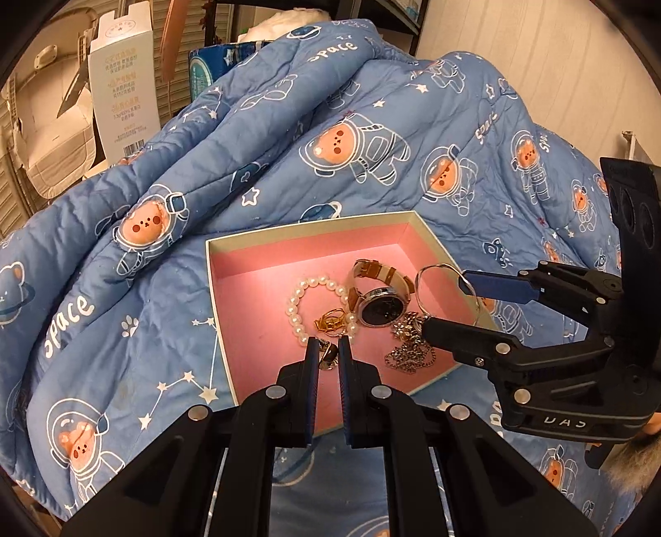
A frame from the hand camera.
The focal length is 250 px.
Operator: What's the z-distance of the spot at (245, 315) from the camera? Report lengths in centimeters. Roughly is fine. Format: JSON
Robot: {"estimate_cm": 19}
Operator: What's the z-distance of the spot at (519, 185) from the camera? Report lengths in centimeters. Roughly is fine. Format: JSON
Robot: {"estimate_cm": 32}
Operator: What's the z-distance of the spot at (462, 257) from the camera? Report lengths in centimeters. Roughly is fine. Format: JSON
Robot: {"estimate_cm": 28}
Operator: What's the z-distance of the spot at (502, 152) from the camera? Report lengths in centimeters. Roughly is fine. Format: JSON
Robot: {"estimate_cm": 29}
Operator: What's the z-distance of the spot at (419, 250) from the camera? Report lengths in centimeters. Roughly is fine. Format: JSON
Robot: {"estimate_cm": 25}
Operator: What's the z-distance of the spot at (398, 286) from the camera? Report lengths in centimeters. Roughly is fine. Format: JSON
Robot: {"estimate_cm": 23}
